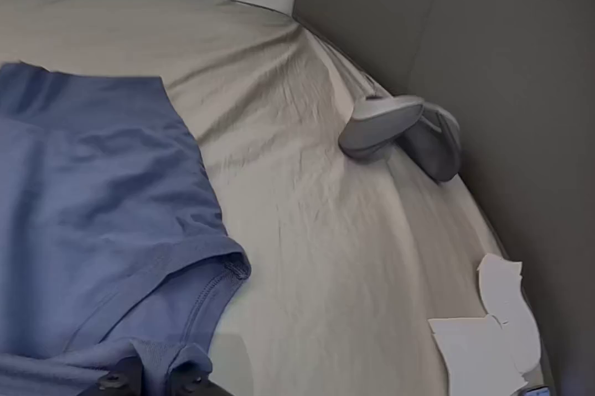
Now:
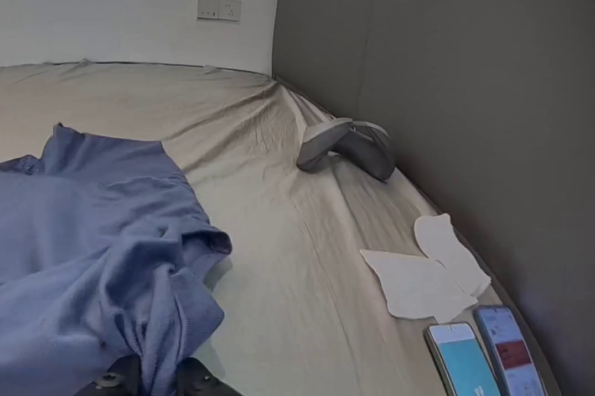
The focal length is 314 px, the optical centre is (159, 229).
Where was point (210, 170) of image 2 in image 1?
[228, 145]
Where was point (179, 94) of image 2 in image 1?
[183, 27]
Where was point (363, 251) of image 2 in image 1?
[432, 319]
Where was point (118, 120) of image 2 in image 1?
[99, 57]
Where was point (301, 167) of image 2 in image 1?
[347, 153]
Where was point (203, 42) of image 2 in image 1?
out of view
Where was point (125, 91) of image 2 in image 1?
[116, 19]
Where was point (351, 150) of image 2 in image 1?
[407, 136]
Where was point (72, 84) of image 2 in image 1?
[52, 9]
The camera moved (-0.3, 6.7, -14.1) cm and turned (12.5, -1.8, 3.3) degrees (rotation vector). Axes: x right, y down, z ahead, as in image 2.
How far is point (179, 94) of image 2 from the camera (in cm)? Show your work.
Match in image 1: (183, 27)
Lens distortion: too large to triangulate
Estimated depth ≈ 77.1 cm
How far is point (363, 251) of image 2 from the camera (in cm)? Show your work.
Match in image 1: (432, 319)
Lens distortion: too large to triangulate
Estimated depth ≈ 29.8 cm
